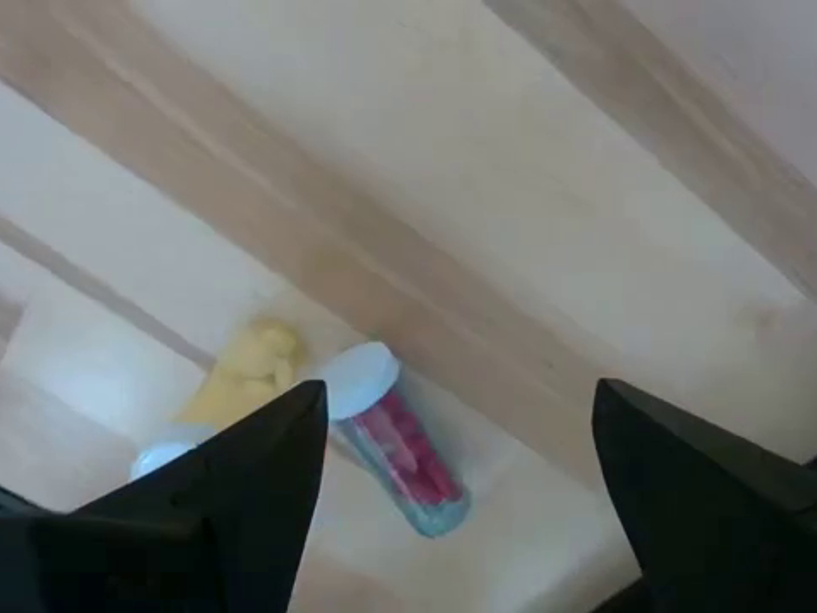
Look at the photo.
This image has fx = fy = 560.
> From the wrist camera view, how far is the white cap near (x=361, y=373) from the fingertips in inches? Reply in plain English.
About 2.1 inches straight-line.
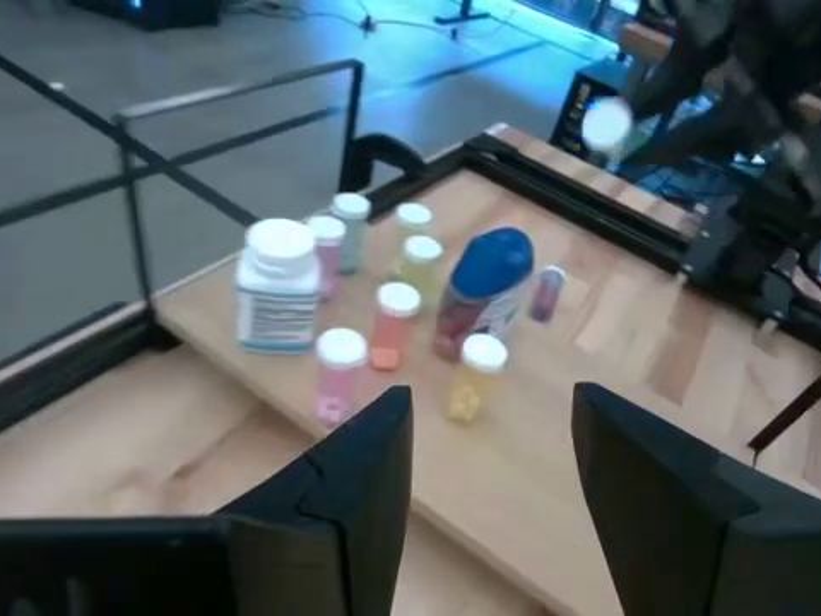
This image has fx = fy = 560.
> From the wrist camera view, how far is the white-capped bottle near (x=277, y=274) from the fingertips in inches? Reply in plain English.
About 9.6 inches straight-line.
